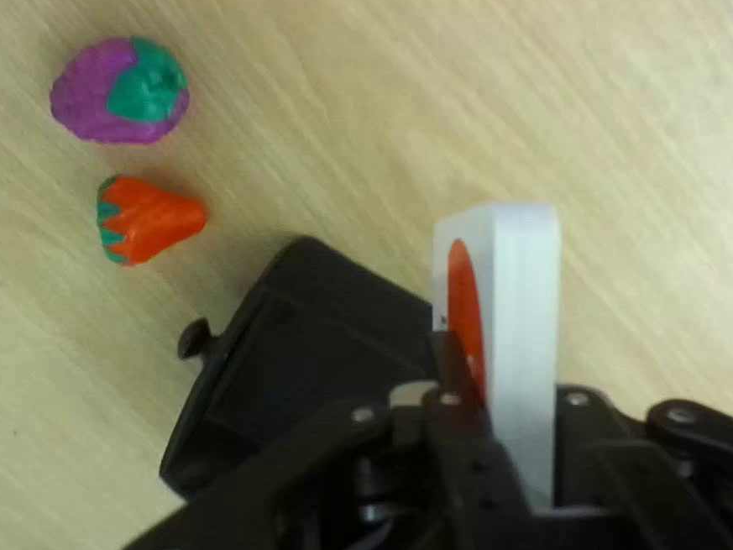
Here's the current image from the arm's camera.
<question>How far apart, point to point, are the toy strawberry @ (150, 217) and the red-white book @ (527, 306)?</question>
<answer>226 millimeters</answer>
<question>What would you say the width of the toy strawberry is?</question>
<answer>45 millimeters</answer>
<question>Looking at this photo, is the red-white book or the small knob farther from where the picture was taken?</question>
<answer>the small knob</answer>
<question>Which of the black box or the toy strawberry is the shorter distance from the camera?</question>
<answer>the toy strawberry</answer>
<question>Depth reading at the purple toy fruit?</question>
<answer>265 millimeters</answer>
